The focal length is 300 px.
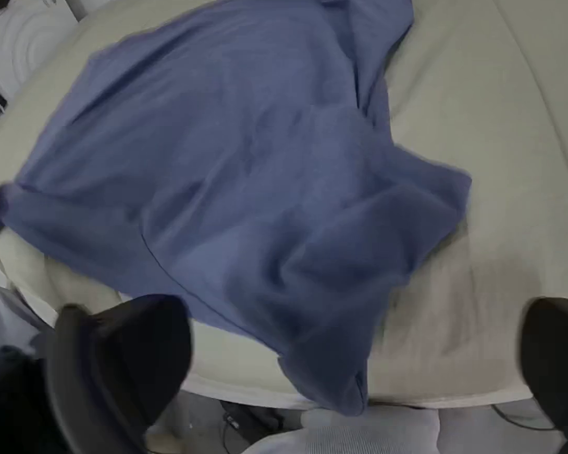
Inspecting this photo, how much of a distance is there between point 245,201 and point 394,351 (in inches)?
5.47

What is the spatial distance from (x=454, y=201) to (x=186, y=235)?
0.19 m

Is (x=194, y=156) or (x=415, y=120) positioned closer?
(x=415, y=120)

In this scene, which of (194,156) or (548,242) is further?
(194,156)

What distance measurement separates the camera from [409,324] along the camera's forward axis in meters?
0.15

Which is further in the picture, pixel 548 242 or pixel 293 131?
pixel 293 131

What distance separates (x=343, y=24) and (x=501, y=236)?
273mm

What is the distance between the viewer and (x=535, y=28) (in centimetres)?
18.9

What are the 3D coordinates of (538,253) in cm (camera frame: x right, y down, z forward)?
(14.7, 2.5, 13.3)

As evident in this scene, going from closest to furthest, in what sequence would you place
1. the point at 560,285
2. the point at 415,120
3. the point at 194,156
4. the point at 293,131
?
1. the point at 560,285
2. the point at 415,120
3. the point at 293,131
4. the point at 194,156

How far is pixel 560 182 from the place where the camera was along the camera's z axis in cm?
13.8

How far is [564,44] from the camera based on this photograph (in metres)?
0.17

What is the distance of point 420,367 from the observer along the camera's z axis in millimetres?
140

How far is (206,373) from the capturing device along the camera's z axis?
0.621 feet

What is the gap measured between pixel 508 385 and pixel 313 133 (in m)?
0.21

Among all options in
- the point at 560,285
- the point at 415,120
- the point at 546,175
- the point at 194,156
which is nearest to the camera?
the point at 560,285

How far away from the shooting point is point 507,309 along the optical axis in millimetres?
131

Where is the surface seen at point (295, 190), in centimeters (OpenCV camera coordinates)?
(0.8, -2.5, 20.4)

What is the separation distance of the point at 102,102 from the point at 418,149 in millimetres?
422

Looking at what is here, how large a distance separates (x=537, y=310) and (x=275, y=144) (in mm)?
205

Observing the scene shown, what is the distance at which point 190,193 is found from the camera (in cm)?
23.9

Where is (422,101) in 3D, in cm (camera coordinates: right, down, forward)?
(10.9, -9.8, 20.2)

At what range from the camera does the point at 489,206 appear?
0.507 feet
